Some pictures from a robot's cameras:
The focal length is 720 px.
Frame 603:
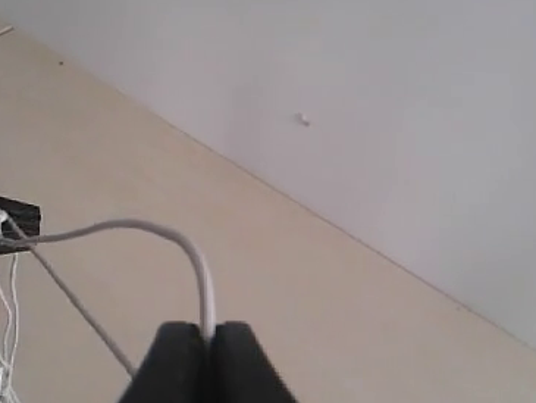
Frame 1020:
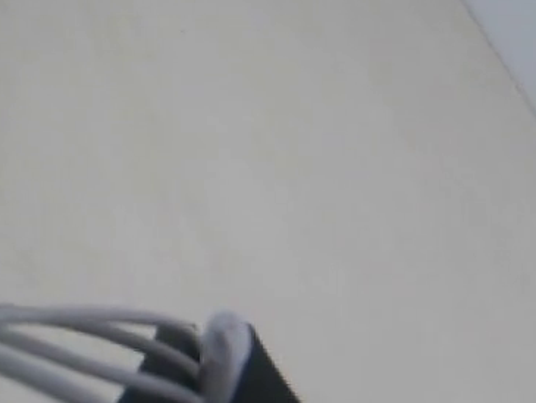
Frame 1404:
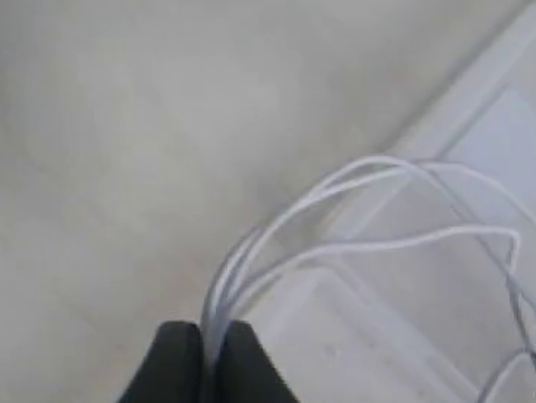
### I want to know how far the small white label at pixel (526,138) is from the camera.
The camera is 7.6 inches from the small white label at pixel (526,138).

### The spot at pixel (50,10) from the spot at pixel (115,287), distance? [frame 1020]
I'd say 7.0 inches.

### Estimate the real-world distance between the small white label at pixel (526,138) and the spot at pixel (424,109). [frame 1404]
They're about 1.1 inches apart.

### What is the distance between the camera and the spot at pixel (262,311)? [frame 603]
Around 31.0 inches.

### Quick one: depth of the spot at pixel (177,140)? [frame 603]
The spot at pixel (177,140) sits about 37.4 inches away.

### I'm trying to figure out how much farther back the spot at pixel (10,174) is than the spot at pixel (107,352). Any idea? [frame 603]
It's 5.6 inches deeper.

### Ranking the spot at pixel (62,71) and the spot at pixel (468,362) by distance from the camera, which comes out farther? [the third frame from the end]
The spot at pixel (62,71) is the more distant one.

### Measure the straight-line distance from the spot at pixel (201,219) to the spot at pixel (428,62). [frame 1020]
The distance is about 8.7 inches.

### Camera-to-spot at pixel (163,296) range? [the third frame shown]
6.6 inches from the camera.

